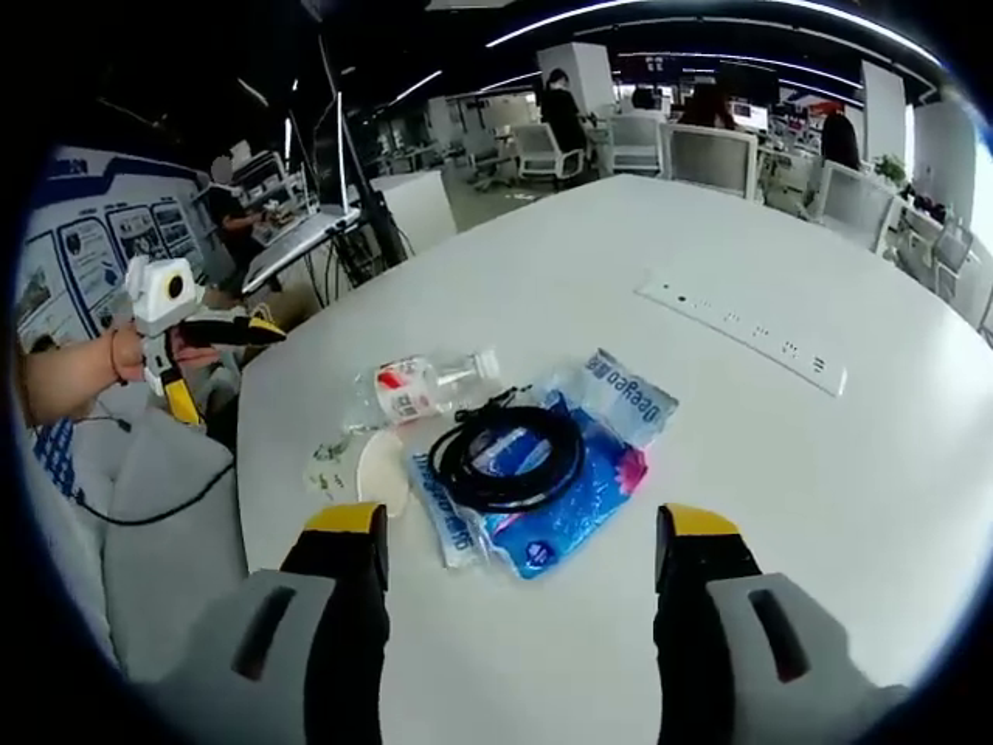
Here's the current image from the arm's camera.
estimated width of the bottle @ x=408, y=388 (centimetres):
5.7
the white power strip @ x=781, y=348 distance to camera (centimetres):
28.2
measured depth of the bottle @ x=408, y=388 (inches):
11.1
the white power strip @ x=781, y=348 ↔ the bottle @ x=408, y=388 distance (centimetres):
39.9
